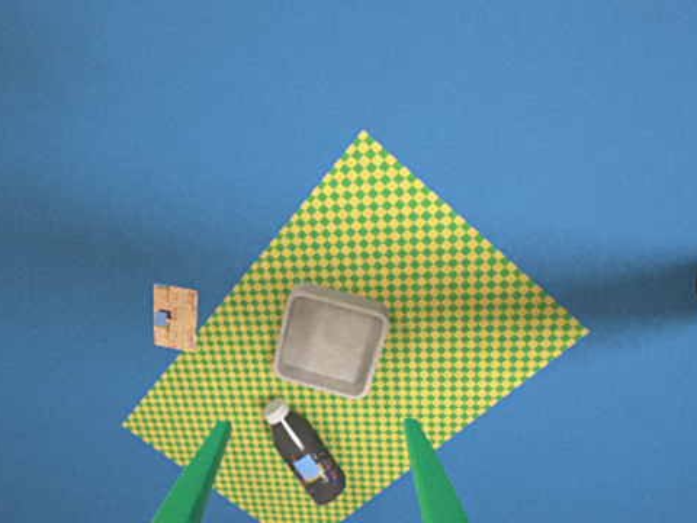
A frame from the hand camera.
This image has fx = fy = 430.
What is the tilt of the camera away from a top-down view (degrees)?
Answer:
21 degrees
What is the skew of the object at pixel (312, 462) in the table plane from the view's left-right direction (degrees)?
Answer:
61 degrees
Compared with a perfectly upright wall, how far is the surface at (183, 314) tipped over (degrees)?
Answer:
90 degrees
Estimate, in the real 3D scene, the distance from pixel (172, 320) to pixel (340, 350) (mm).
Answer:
210 millimetres
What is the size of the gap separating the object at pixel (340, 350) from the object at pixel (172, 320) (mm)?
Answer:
105 millimetres
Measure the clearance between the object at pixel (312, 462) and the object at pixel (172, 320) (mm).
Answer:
112 millimetres
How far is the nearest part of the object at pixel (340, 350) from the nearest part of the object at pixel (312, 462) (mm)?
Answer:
32 millimetres
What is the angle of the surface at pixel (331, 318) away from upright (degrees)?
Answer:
90 degrees
